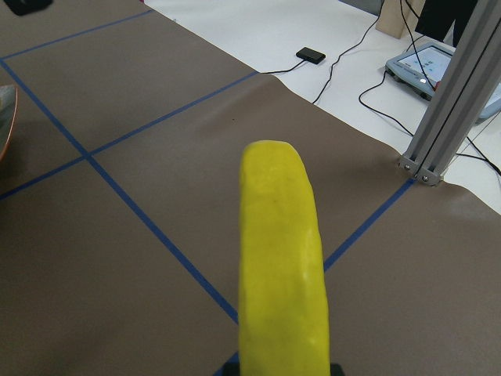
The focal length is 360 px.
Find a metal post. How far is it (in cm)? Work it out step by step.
Pixel: (468, 84)
Edge pixels: (441, 81), (485, 103)
Apparent span = sqrt((485 - 441)^2 + (103 - 81)^2) = 49 px
Real span: about 6.3 cm
Distance from the camera = focal length * real span / apparent span = 360 * 6.3 / 49 = 46.3 cm
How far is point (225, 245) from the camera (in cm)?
50.3
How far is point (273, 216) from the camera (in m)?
0.148
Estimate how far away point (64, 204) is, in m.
0.526
